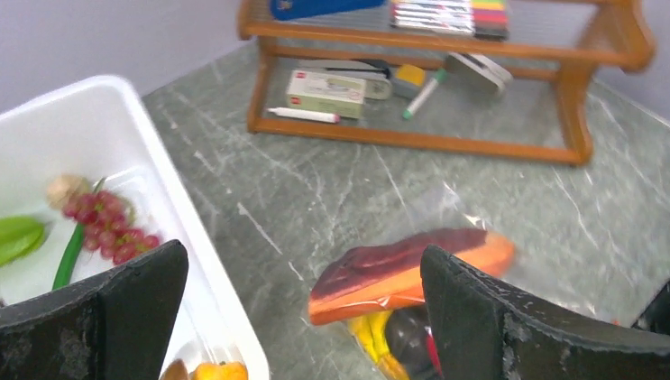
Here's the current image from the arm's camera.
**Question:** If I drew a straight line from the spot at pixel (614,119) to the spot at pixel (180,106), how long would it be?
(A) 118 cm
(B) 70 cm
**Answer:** (B)

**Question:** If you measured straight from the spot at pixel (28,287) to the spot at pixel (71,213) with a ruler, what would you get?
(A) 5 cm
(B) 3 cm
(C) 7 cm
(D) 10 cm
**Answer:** (D)

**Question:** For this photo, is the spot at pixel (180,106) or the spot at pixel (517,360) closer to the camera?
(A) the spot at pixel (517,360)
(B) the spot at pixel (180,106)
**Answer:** (A)

